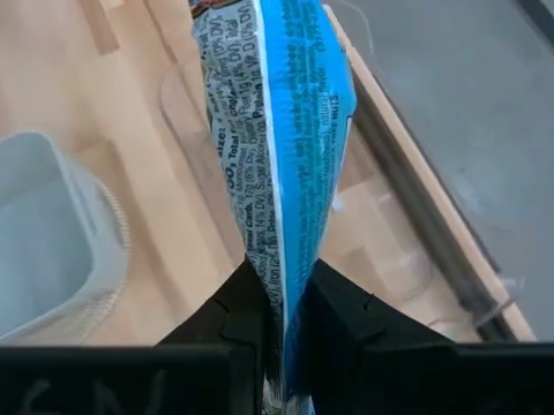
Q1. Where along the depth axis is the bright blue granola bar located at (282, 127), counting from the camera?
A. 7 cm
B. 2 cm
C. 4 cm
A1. A

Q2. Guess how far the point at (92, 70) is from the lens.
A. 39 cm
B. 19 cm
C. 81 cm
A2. A

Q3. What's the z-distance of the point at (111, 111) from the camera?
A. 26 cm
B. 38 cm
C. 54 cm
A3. B

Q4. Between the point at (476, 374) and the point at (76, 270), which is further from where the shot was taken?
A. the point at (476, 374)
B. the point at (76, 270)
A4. B

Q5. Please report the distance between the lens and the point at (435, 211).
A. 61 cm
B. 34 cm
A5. B

